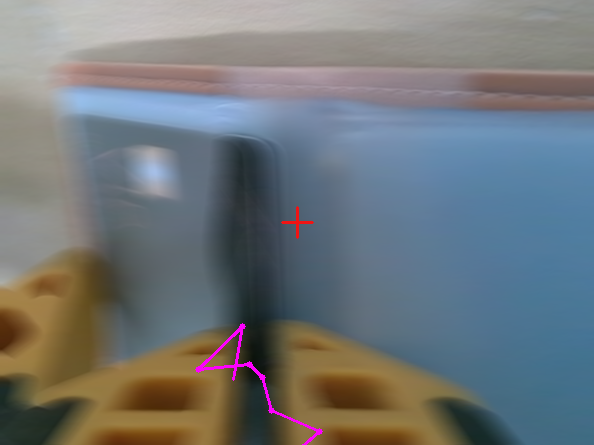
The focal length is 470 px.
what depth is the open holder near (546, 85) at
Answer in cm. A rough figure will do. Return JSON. {"result_cm": 7}
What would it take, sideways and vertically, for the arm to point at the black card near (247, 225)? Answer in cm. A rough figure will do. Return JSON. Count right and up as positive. {"right_cm": 0, "up_cm": 2}
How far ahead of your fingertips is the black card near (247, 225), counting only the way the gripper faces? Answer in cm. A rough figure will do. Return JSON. {"result_cm": 1}
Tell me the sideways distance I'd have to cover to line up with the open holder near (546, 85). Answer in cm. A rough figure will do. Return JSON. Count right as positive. {"right_cm": 4}
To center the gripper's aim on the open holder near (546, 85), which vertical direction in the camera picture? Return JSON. {"result": "up"}
